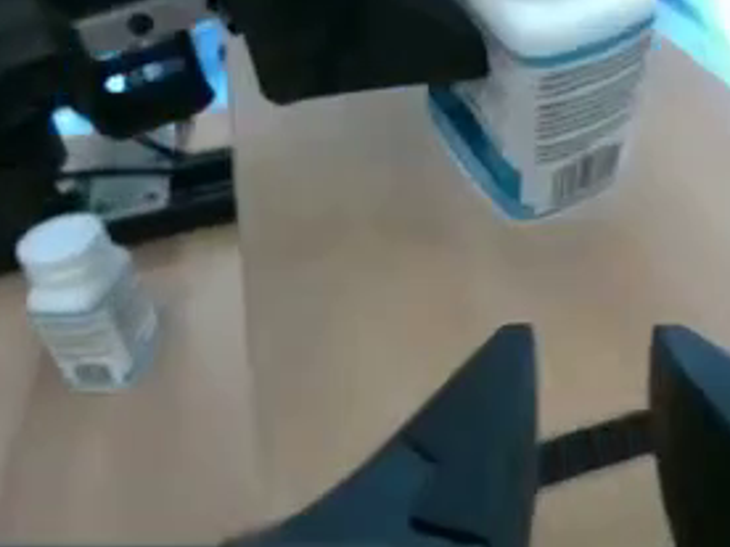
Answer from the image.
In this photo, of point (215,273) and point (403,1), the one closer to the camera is point (403,1).
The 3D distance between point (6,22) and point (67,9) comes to 31.2cm.
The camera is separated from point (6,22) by 50.1cm.
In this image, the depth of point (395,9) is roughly 18.8cm.
